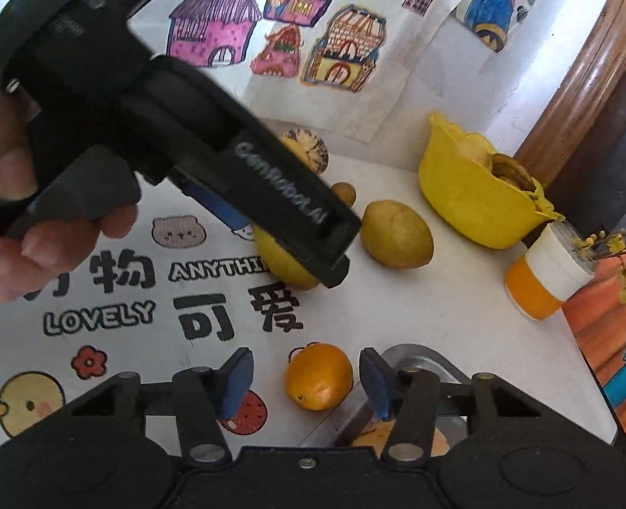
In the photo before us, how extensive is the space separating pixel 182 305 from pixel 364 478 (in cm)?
15.7

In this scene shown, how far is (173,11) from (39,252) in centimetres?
24.1

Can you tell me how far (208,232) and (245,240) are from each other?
0.03 metres

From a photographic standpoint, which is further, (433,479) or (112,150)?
(112,150)

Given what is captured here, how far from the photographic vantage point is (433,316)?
0.26 metres

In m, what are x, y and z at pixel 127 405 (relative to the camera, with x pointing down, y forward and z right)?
(0.035, 0.065, -0.044)

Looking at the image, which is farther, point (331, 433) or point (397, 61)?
point (397, 61)

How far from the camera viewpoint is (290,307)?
0.697ft

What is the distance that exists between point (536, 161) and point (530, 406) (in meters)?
0.49

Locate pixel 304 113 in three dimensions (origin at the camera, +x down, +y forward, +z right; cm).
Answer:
(-15.3, 34.4, -0.8)

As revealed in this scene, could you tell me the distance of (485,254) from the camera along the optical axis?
39.3 cm

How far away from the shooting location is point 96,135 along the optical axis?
8.7 centimetres

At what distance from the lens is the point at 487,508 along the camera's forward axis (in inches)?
1.42

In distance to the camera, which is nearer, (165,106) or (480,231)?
(165,106)

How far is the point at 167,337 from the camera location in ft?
0.53

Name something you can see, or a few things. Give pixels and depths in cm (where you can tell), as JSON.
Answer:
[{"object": "metal tray", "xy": [412, 360]}, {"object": "printed tablecloth", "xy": [123, 306], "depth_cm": 16.2}, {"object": "orange", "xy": [319, 382], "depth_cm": 15.4}]

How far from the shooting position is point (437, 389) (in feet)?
0.26

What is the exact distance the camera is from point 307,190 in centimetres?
10.3
